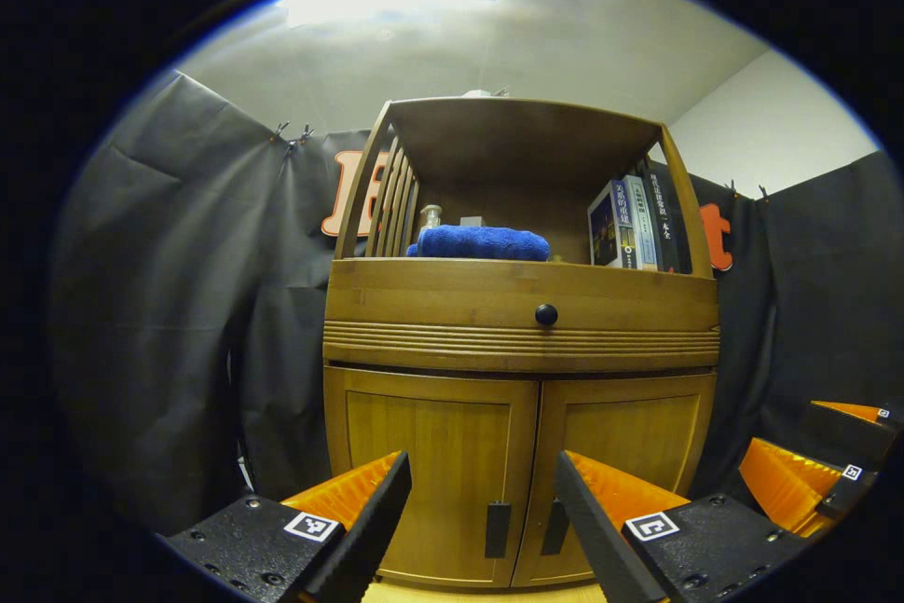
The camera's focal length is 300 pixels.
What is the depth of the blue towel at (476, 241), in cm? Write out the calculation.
Physical span ~ 17.2 cm
Endpoints: (418, 240), (548, 244)
Span in pixels = sqrt((548 - 418)**2 + (244 - 240)**2) = 130 px
Distance from the camera = focal length * physical span / span in pixels = 300 * 17.2 / 130 = 39.7 cm
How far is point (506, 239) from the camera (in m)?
0.373
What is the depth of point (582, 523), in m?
0.088
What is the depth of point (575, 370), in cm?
32.4
